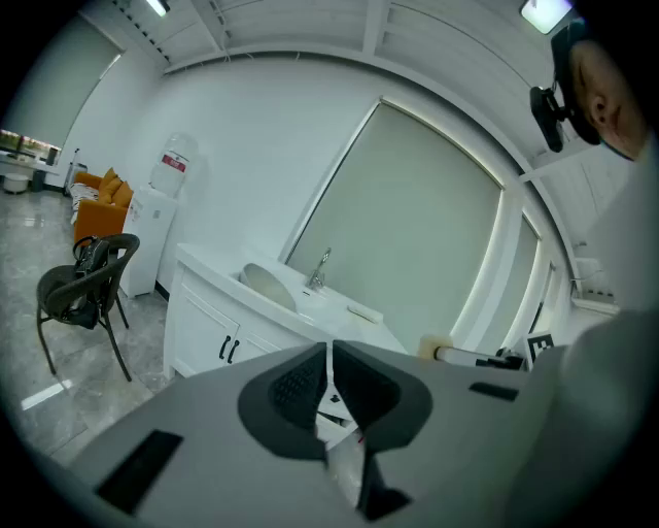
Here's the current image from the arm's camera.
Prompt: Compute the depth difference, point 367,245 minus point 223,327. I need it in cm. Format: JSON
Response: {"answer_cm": 64.0}

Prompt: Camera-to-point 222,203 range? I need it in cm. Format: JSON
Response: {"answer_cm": 92.1}

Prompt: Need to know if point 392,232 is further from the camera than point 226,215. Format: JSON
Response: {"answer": true}

